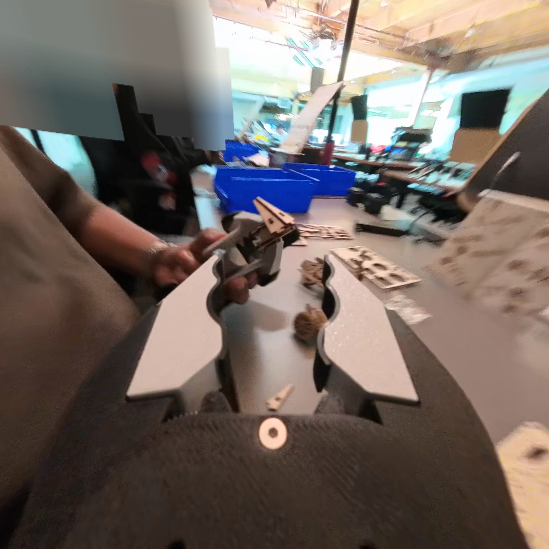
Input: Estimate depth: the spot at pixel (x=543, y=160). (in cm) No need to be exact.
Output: approximately 39 centimeters
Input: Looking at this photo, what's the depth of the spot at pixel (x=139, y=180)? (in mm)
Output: approximately 1094 millimeters
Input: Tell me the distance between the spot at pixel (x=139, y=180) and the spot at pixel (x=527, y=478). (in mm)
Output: approximately 1380 millimeters
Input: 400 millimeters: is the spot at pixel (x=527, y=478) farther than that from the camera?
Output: no
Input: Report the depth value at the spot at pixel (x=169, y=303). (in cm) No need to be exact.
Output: approximately 9 centimeters
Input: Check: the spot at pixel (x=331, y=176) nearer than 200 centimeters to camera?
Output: yes
